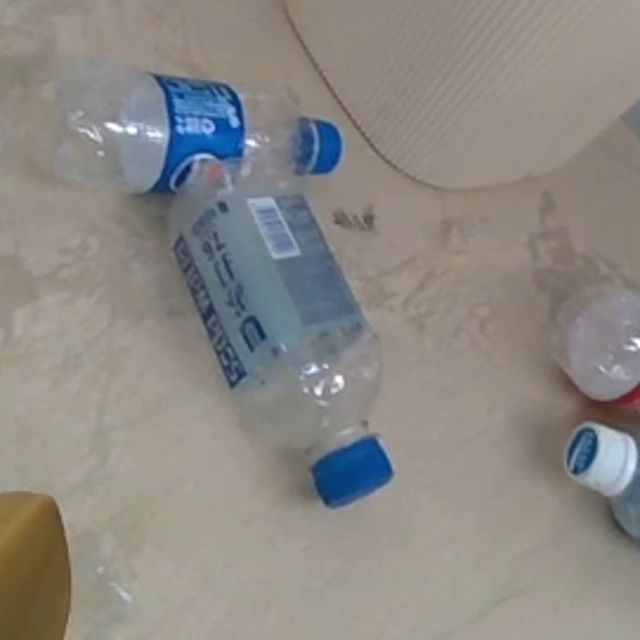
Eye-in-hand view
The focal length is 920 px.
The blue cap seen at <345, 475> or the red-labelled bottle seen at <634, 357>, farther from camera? the red-labelled bottle
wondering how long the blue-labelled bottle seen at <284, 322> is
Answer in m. about 0.16 meters
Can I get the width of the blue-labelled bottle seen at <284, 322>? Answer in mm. about 66 millimeters
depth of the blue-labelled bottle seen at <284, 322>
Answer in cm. about 39 centimeters
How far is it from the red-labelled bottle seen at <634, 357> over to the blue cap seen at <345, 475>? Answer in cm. about 18 centimeters
